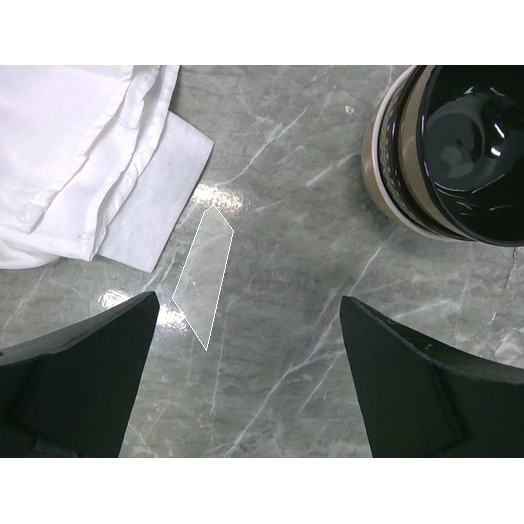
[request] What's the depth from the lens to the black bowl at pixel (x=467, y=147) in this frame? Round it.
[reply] 19 centimeters
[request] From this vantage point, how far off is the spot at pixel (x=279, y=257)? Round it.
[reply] 25 centimeters
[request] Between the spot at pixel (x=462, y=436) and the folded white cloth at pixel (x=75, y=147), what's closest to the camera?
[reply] the spot at pixel (x=462, y=436)
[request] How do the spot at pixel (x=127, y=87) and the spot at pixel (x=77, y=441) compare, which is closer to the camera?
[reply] the spot at pixel (x=77, y=441)
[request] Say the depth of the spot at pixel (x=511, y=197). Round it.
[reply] 19 centimeters
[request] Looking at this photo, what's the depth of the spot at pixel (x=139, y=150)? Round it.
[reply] 21 centimeters
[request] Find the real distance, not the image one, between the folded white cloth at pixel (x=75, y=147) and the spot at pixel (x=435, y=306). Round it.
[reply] 29 centimeters
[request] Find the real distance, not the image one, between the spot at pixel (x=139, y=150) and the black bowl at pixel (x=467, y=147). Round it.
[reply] 21 centimeters
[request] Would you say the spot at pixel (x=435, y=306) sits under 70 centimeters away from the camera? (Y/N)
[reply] Y
